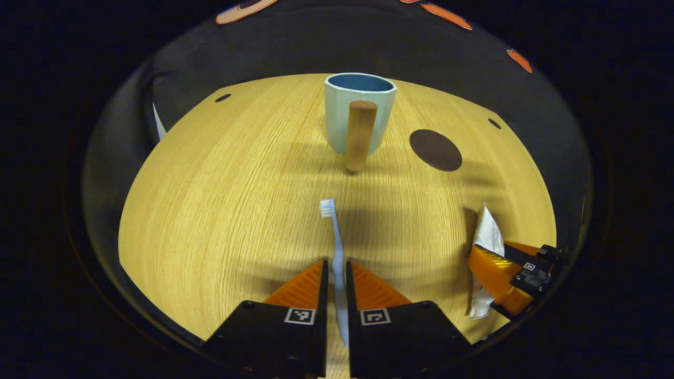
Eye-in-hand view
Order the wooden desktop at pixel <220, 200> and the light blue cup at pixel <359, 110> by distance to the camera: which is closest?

light blue cup

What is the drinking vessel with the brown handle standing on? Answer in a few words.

A light wooden table

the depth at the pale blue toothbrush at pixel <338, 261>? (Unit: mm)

149

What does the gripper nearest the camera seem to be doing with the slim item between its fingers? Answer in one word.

Grasping

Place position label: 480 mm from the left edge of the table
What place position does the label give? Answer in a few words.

480 mm from the left edge

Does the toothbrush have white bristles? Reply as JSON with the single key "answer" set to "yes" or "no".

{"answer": "yes"}

